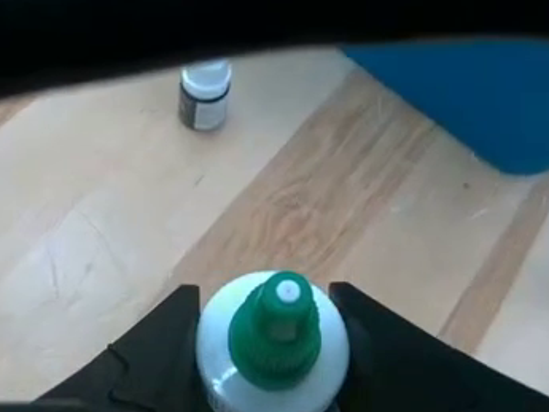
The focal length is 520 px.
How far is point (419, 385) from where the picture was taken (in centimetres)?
6.7

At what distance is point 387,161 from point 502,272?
6.3cm

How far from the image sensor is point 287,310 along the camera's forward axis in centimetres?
7.7

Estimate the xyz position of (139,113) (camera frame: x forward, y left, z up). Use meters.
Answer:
(0.207, 0.055, 0.038)

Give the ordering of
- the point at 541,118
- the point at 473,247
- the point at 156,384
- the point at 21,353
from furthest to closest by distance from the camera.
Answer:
the point at 473,247 → the point at 541,118 → the point at 21,353 → the point at 156,384

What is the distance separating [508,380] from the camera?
0.223 ft

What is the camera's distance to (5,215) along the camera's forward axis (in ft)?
0.601

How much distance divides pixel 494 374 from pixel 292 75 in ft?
0.577

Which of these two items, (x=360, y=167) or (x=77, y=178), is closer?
(x=77, y=178)

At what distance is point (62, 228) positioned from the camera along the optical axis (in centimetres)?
18.6

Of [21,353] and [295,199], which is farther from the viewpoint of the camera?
[295,199]

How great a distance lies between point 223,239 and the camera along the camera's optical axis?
0.196m

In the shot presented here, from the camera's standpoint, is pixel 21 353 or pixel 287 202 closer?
pixel 21 353

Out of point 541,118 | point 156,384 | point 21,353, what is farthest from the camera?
point 541,118

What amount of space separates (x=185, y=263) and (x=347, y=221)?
2.59 inches

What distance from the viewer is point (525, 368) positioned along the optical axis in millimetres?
200

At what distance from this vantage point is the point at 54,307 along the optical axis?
17.6 centimetres

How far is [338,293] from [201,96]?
0.108 m

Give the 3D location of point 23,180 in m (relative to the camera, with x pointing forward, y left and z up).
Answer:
(0.189, 0.096, 0.010)

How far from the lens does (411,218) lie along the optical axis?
0.213 meters

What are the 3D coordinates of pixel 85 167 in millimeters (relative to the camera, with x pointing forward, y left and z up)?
(195, 74, 15)

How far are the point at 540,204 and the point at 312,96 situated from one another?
10.5cm

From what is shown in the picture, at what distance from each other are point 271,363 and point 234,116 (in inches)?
5.80
